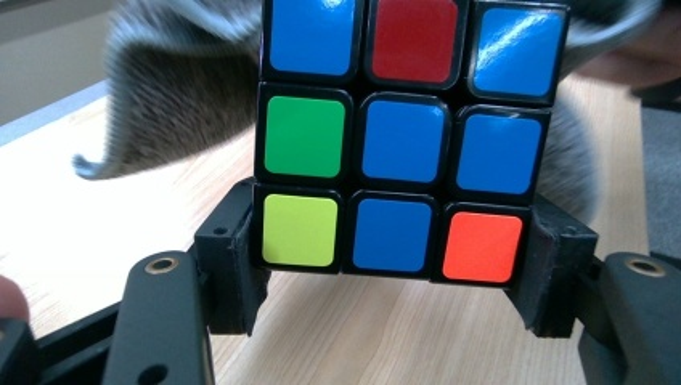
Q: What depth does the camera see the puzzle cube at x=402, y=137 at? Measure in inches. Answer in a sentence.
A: As far as I can tell, the puzzle cube at x=402, y=137 is 3 inches from the camera.
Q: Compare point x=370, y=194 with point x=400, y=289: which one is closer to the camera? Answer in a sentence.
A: In the depth comparison of point x=370, y=194 and point x=400, y=289, the closer one is point x=370, y=194.
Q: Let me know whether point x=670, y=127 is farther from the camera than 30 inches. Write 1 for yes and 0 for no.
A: 1
